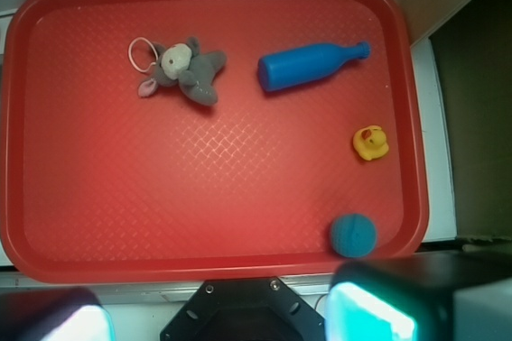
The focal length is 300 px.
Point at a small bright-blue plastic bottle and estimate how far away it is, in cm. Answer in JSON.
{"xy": [288, 69], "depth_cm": 26.7}
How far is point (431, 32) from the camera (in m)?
0.260
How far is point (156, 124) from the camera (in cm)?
28.9
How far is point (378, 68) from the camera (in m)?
0.299
